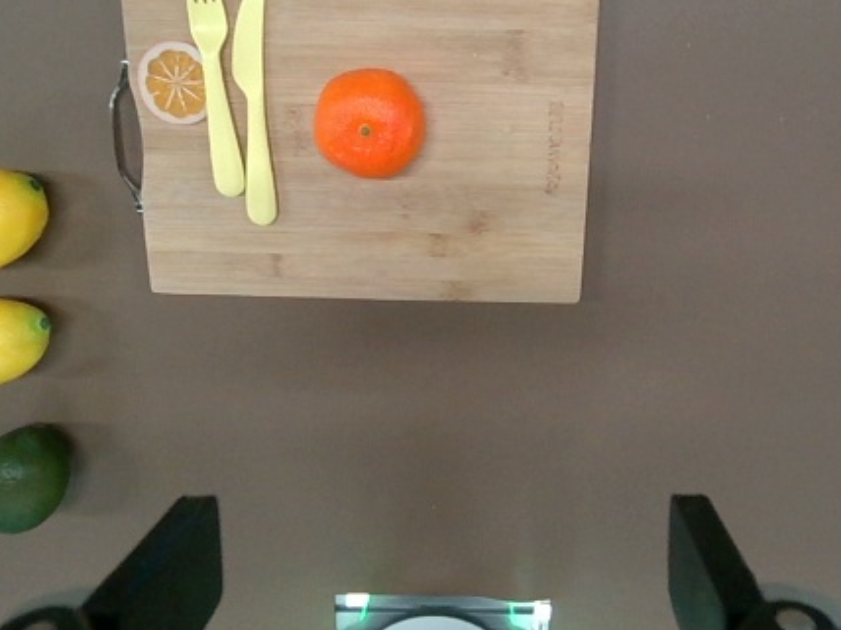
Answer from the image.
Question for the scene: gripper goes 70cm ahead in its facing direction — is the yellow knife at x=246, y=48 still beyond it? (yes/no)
No.

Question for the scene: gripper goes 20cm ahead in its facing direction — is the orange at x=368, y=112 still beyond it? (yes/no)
Yes.

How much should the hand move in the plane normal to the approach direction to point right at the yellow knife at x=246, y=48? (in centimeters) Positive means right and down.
(-16.4, -15.2)

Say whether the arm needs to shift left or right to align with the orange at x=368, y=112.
left

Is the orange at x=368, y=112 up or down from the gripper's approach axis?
up

